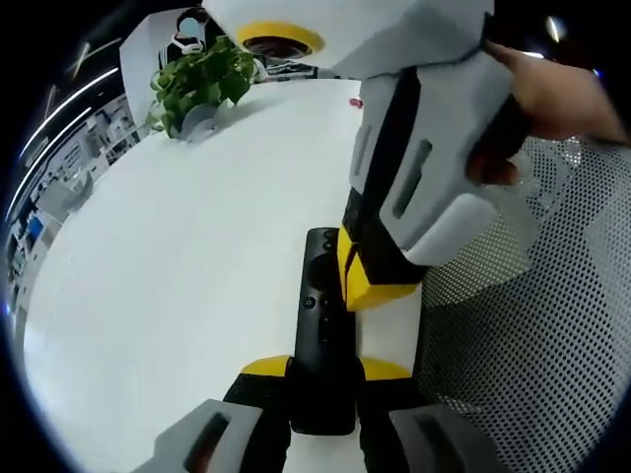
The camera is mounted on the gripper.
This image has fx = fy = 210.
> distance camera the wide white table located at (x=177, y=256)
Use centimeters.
17.2 cm.
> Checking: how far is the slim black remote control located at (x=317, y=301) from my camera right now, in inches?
4.9 in.
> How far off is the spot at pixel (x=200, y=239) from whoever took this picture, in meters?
0.183 m.
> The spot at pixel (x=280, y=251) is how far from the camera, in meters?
0.174 m.
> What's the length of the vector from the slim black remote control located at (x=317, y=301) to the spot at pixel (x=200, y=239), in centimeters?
14.0 cm.
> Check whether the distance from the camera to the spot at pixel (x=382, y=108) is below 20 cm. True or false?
True.
